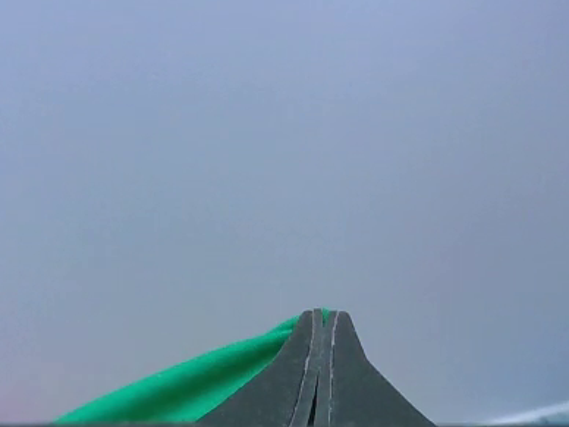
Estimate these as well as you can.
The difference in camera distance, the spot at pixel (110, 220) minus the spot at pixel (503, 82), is nine centimetres.
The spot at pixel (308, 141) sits sixty-four centimetres from the camera.
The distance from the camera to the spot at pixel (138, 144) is sixty-six centimetres.
